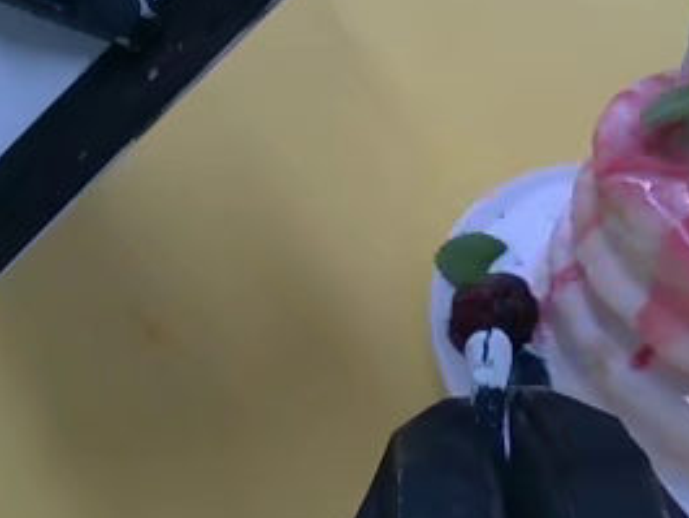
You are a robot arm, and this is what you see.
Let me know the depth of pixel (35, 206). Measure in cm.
around 12.9 centimeters
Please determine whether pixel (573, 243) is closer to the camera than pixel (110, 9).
no
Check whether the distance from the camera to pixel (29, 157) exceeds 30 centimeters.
no
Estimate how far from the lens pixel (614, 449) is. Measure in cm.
around 8.0 centimeters
